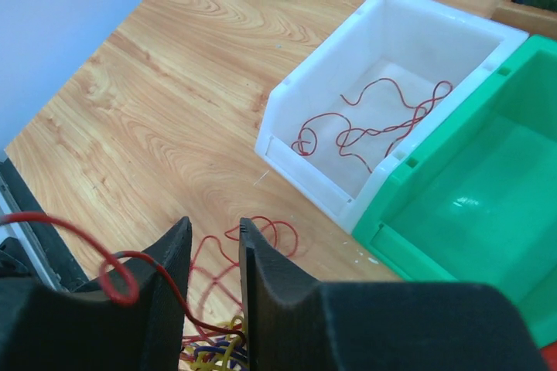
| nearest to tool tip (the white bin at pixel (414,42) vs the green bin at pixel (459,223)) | the green bin |
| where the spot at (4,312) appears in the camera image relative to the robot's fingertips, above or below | below |
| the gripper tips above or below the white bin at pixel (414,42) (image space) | below |
